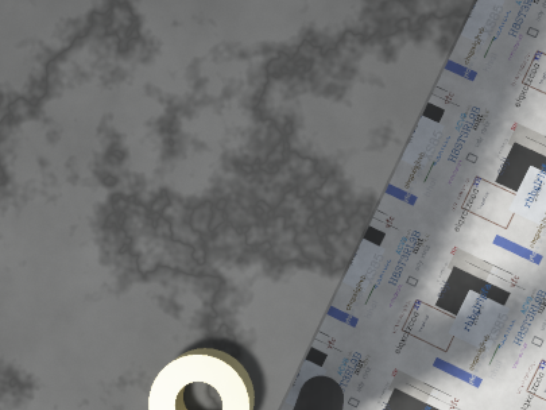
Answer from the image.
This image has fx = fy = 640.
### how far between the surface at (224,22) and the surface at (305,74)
The distance of the surface at (224,22) from the surface at (305,74) is about 2.6 in.

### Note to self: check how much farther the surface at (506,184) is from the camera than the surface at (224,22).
Compared with the surface at (224,22), the surface at (506,184) is farther from the lens by 30.6 in.

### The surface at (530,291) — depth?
The distance from the camera to the surface at (530,291) is 47.6 in.

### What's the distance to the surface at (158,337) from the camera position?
The surface at (158,337) appears at a camera distance of 17.5 in.

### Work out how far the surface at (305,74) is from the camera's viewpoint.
The surface at (305,74) has a depth from the camera of 16.9 in.

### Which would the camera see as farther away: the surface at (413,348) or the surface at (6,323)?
Given the surface at (413,348) and the surface at (6,323), the farther one from the lens is the surface at (413,348).

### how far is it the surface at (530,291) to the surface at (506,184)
The vector from the surface at (530,291) to the surface at (506,184) has a length of 8.5 in.

